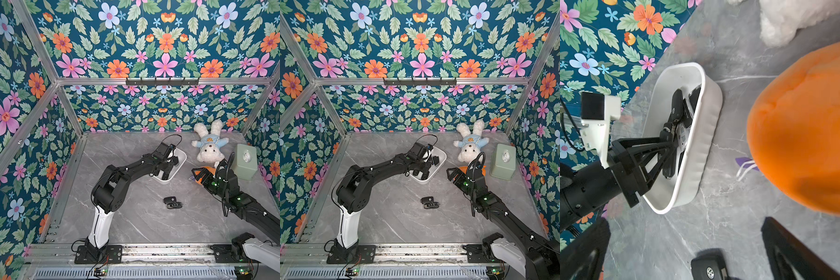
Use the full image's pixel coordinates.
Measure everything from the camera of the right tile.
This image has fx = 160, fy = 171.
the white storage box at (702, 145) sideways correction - right 35 millimeters
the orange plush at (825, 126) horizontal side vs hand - right
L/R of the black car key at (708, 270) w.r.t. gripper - right
